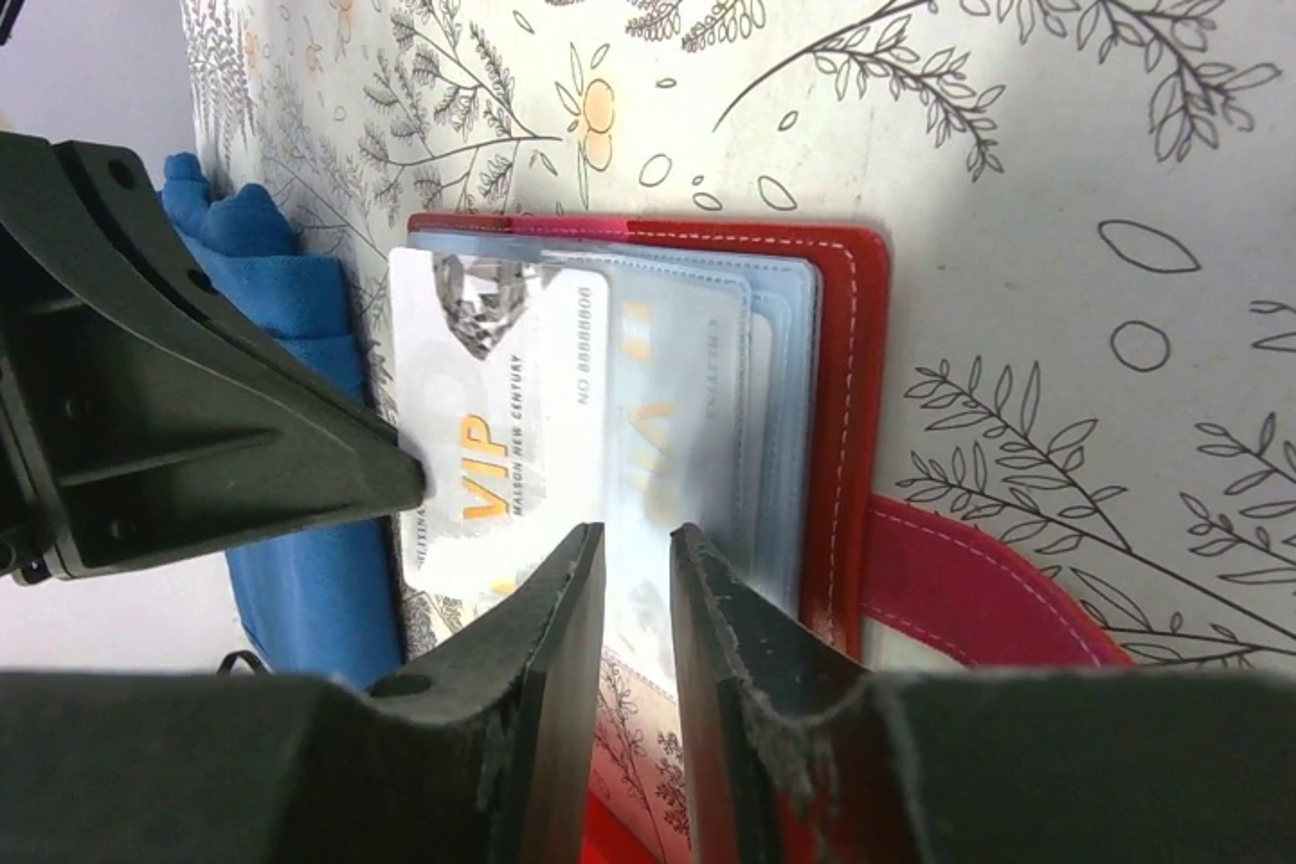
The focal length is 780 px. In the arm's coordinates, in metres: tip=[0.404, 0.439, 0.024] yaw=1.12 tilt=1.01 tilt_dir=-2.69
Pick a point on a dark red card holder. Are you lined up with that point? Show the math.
Dark red card holder: pixel (857, 414)
Going straight down, the gripper lands at: (702, 513)
Gap right in the picture ≈ 0.038 m
Gap up in the picture ≈ 0.031 m
Picture right, in the arm's axes = (cos(yaw), sin(yaw)) = (cos(1.12), sin(1.12)) = (0.436, 0.900)
Picture up, in the arm's axes = (-sin(yaw), cos(yaw)) = (-0.900, 0.436)
Move = gap right · picture right + gap up · picture up = 0.038 · (0.436, 0.900) + 0.031 · (-0.900, 0.436) = (-0.011, 0.048) m
New position = tip + move = (0.404, 0.439) + (-0.011, 0.048) = (0.393, 0.487) m
Length of the move = √((-0.011)² + 0.048²) = 0.049 m
Lined up (within 0.02 m)? 0.049 ≥ 0.02, so no
